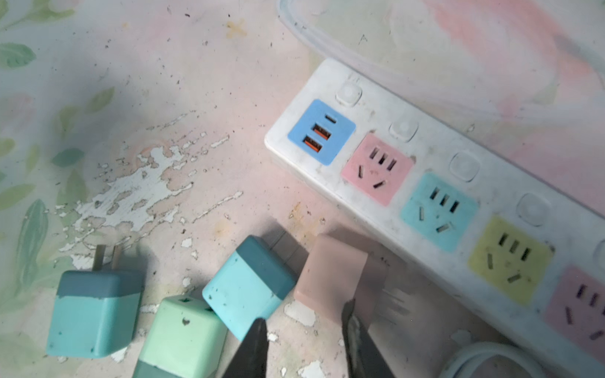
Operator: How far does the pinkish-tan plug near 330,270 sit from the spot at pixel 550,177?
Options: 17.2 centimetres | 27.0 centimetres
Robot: 17.2 centimetres
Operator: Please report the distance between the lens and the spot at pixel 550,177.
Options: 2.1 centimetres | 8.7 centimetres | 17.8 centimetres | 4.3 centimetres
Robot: 17.8 centimetres
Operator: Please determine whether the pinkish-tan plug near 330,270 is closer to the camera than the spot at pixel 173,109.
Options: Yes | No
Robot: Yes
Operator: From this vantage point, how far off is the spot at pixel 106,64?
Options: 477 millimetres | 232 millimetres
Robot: 232 millimetres
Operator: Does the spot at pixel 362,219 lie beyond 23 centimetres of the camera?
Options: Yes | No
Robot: No
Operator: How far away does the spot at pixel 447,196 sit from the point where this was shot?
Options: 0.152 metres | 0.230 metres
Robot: 0.152 metres
